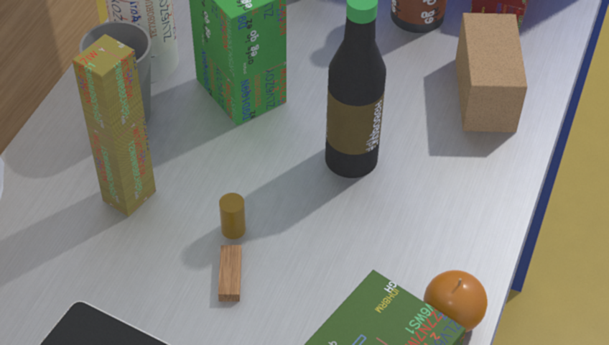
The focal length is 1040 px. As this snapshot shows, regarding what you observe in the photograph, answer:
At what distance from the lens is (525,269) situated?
75.00 inches

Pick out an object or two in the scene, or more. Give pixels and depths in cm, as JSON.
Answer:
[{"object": "cylinder", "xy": [232, 215], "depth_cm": 106.6}, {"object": "block", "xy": [230, 273], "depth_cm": 105.3}]

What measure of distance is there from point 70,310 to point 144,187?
6.31 inches

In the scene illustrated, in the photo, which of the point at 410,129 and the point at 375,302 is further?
the point at 410,129

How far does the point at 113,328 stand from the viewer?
1015 mm

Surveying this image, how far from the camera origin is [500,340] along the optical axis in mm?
1892

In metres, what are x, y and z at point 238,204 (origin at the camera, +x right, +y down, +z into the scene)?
(-0.068, 0.033, 1.069)

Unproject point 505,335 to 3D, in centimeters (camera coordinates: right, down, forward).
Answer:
(36.8, 29.8, 189.9)

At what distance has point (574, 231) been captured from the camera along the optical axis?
2.06 metres

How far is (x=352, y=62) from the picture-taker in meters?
1.03

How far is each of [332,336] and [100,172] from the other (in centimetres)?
31.8

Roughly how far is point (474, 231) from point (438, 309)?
0.14 metres

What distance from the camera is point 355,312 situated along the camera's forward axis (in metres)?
0.96

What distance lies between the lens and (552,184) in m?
1.72

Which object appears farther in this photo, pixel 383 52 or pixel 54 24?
pixel 54 24

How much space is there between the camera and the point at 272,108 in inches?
48.02

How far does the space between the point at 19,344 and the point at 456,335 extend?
42.2cm

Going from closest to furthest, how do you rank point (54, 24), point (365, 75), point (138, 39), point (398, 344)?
point (398, 344) < point (365, 75) < point (138, 39) < point (54, 24)
